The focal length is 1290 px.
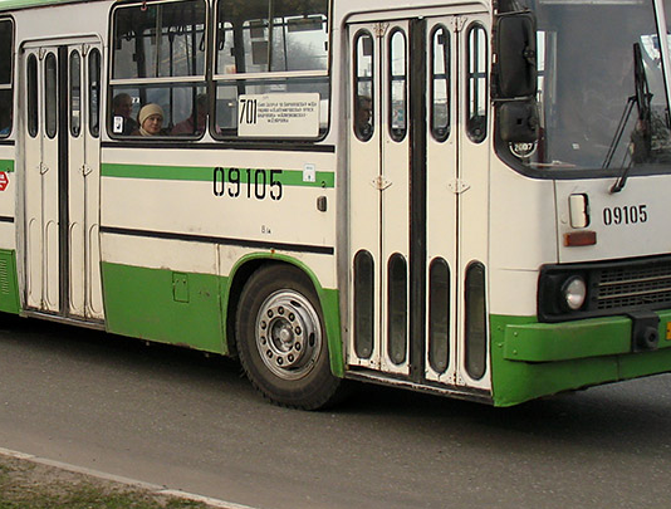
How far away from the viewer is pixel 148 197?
9.64m

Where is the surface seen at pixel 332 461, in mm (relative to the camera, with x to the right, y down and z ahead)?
(-22, 1182, 7459)

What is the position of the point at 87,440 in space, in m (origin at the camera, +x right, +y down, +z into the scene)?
(-1.52, 1.14, 7.89)

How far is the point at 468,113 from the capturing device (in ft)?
24.6

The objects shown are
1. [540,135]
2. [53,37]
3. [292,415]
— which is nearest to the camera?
[540,135]

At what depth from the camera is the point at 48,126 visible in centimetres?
1061

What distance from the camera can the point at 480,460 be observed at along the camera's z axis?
24.7 feet

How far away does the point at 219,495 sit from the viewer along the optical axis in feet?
22.0

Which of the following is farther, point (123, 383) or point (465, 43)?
point (123, 383)

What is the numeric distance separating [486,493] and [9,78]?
621cm

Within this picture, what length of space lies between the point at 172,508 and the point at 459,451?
2.27 meters

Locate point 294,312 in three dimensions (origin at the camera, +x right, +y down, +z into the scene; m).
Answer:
(-0.27, 0.38, 8.59)

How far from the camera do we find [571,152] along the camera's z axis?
739 centimetres

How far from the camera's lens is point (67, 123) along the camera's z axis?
34.2ft

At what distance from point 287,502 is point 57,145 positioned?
491cm

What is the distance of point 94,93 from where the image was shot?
33.4 feet

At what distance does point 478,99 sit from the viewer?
7.45 metres

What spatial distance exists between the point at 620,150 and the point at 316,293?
85.4 inches

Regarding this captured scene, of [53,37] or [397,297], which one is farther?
[53,37]

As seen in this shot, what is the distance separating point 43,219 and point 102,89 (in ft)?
4.34

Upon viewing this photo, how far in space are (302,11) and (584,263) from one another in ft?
8.35

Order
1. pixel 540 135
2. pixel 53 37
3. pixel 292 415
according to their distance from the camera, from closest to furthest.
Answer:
pixel 540 135, pixel 292 415, pixel 53 37

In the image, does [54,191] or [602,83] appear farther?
[54,191]
